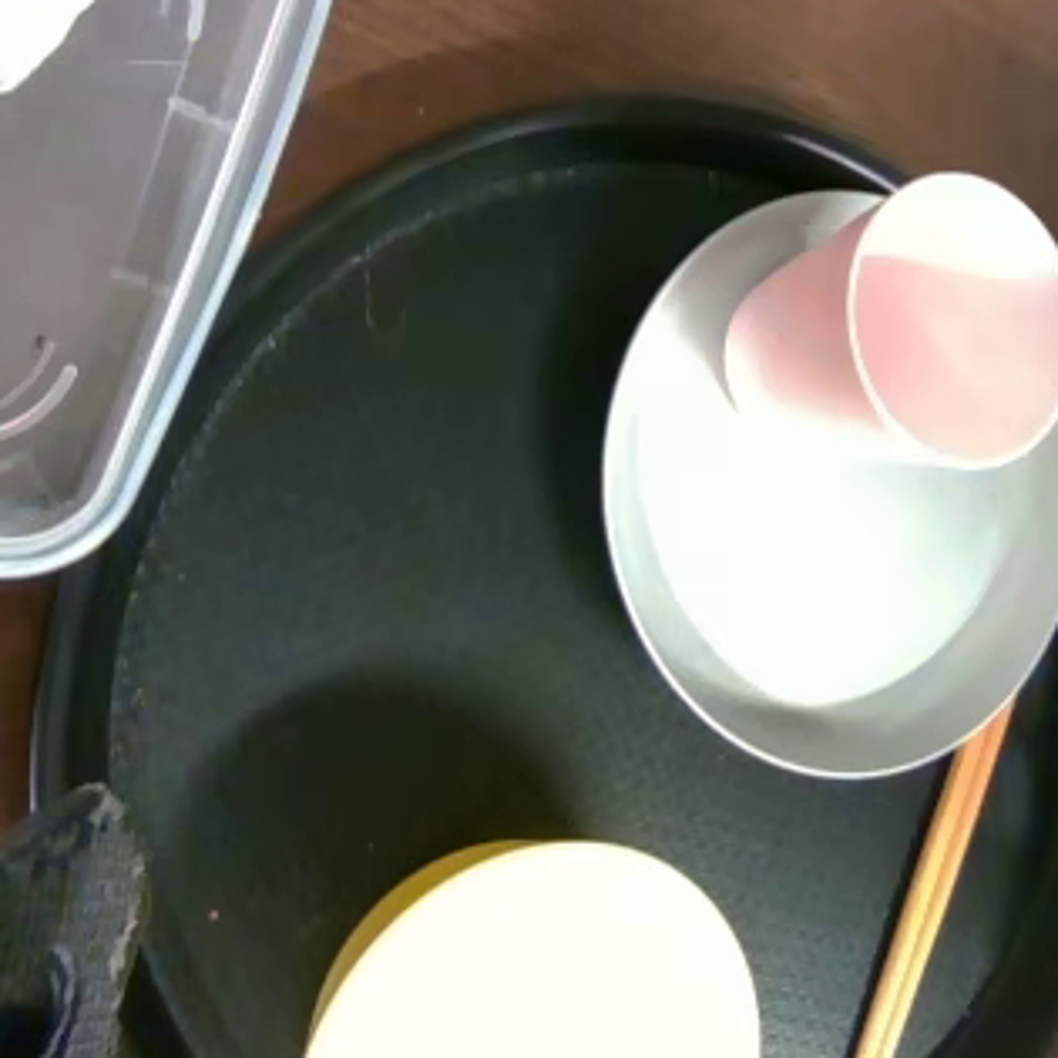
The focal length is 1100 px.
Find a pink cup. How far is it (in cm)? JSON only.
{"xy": [901, 340], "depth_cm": 28.7}
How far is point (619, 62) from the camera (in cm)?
34.6
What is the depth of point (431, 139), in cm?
29.8
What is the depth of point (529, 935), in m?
0.263
